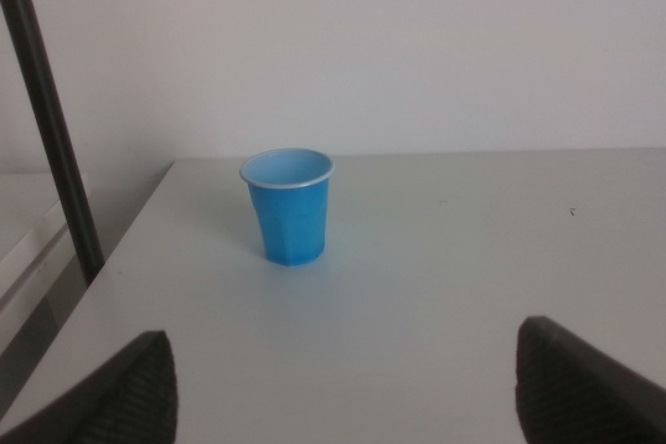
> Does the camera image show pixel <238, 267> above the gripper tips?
yes
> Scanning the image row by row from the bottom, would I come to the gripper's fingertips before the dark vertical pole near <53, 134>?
yes
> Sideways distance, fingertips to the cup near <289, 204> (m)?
0.035 m left
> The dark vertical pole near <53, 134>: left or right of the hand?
left
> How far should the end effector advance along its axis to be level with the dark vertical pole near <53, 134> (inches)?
12.1 in
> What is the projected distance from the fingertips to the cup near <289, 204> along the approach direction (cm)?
28.4 cm
